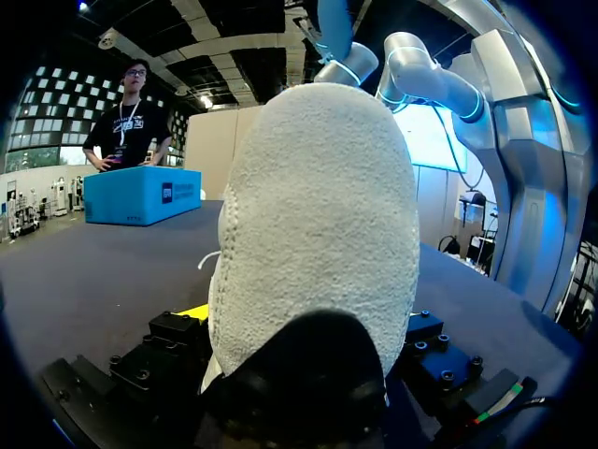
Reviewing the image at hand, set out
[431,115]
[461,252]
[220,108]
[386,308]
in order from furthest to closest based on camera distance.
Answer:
[220,108], [461,252], [431,115], [386,308]

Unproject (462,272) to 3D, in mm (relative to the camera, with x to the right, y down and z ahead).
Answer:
(262, 69, 225)

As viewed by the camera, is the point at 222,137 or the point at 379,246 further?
the point at 222,137

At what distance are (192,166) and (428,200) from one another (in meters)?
3.179

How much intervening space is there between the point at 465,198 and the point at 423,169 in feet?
2.873

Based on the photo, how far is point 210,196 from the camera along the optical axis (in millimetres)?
2432

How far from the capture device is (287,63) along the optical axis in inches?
139.02

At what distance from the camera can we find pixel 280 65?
3716 mm

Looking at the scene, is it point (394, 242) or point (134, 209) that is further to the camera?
point (134, 209)

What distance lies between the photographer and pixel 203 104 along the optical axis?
4.709m

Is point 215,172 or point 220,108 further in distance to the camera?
point 220,108

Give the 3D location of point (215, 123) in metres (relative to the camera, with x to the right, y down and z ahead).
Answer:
(-1.094, -1.413, 2.203)

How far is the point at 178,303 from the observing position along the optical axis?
5.42 inches

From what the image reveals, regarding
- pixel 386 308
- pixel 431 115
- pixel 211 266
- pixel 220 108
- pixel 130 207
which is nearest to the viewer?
pixel 386 308

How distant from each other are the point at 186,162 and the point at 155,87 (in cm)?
477.4

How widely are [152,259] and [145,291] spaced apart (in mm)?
86

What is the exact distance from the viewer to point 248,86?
4.295 meters

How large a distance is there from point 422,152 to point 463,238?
5.215 feet

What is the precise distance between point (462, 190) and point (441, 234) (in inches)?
31.45

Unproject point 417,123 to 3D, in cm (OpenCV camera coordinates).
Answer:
(117.7, -104.1, 147.4)

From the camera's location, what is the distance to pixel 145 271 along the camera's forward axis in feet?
0.575

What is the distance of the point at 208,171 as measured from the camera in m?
2.359

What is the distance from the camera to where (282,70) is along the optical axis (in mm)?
3967
